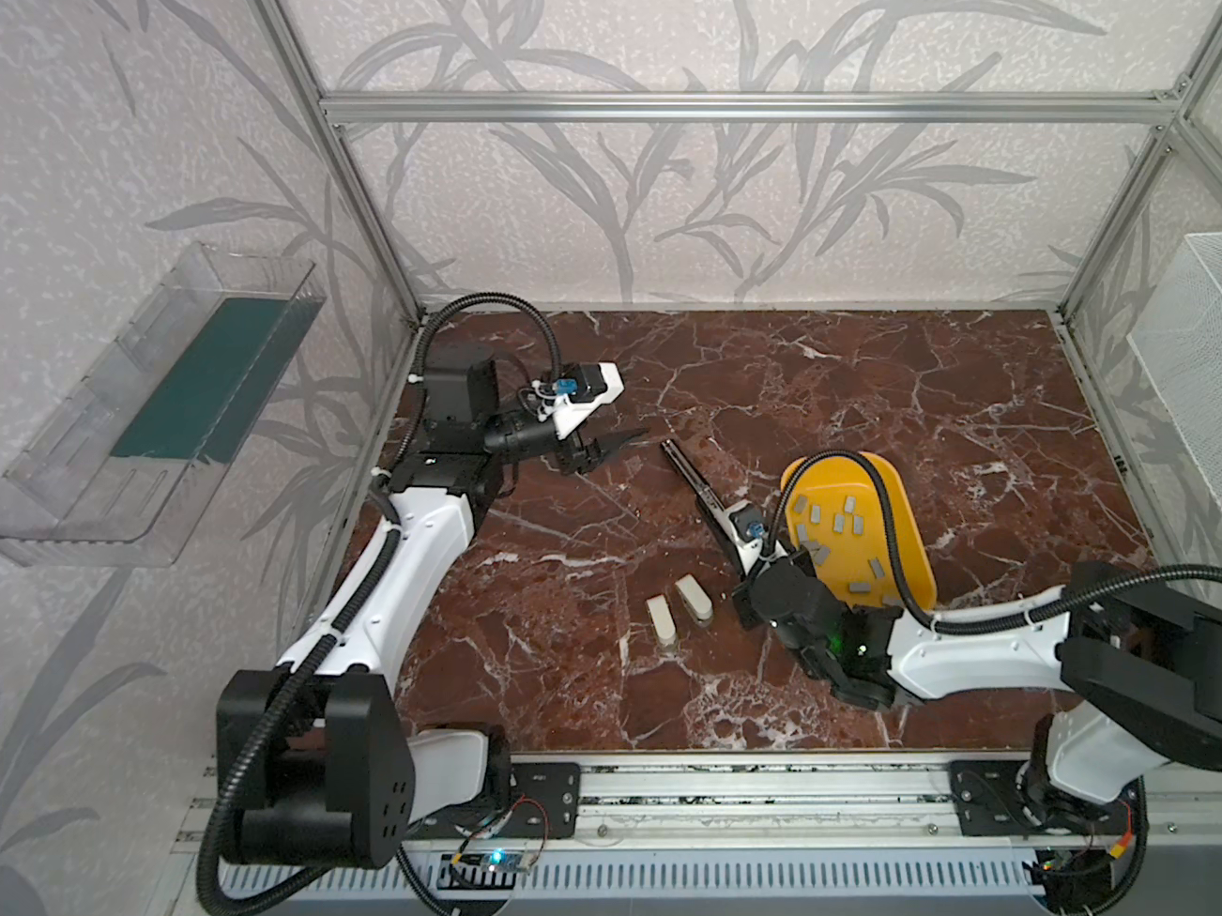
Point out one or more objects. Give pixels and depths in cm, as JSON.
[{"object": "white mini stapler", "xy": [659, 607], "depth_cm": 86.6}, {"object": "aluminium base rail", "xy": [624, 802], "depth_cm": 76.8}, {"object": "green circuit board", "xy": [459, 872], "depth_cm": 74.2}]
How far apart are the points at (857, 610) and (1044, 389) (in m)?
0.631
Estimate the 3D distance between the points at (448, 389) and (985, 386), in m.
0.858
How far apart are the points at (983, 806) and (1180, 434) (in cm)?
48.8
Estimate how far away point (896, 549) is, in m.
0.649
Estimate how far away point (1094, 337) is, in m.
1.232
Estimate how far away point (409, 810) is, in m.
0.459
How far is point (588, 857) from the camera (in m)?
0.729
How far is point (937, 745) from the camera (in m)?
0.796
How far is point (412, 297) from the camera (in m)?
1.230
